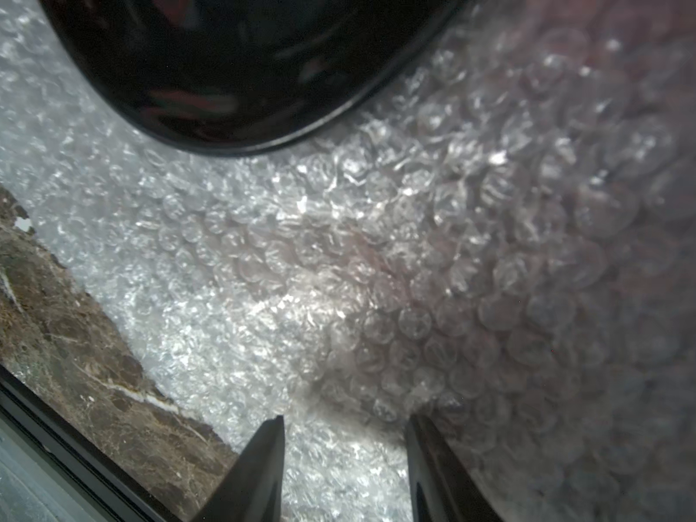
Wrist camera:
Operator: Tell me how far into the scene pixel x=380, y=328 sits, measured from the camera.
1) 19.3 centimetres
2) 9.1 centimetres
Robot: 2
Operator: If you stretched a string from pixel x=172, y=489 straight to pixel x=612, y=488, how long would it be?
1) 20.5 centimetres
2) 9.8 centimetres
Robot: 1
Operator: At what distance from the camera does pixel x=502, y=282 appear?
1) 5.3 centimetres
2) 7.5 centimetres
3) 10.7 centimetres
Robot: 2
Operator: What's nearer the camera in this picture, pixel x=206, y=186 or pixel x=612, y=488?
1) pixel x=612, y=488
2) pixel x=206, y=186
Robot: 1
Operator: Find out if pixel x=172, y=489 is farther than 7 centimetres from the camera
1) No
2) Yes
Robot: 2
